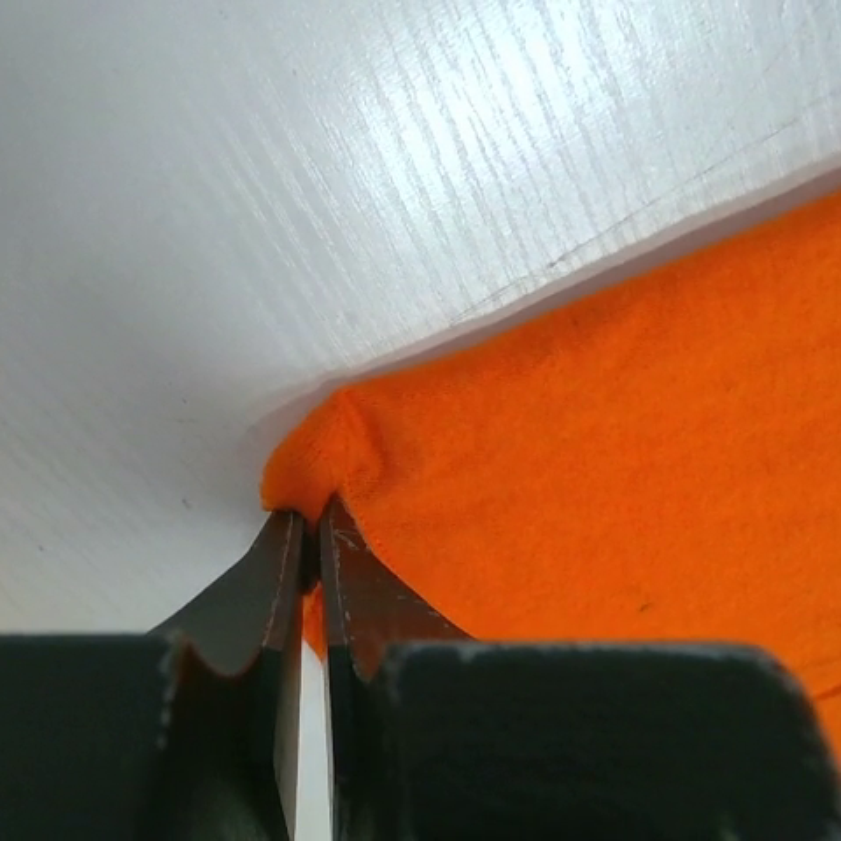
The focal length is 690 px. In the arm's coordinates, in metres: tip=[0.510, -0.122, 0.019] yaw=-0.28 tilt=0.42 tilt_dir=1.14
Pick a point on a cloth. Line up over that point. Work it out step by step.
Cloth: at (325, 459)
Where the gripper would land: (313, 510)
Offset right in the picture: about 0.002 m
Offset up in the picture: about 0.016 m
Picture right, in the arm's axes = (cos(yaw), sin(yaw)) = (cos(-0.28), sin(-0.28)) = (0.961, -0.276)
Picture up, in the arm's axes = (-sin(yaw), cos(yaw)) = (0.276, 0.961)
Move = offset right * picture right + offset up * picture up = 0.002 * (0.961, -0.276) + 0.016 * (0.276, 0.961) = (0.006, 0.015) m
New position = tip + move = (0.510, -0.122) + (0.006, 0.015) = (0.516, -0.107) m
Distance to move = sqrt(0.006^2 + 0.015^2) = 0.016 m
Lined up before the move (within 0.02 m)? 0.016 < 0.02, so yes
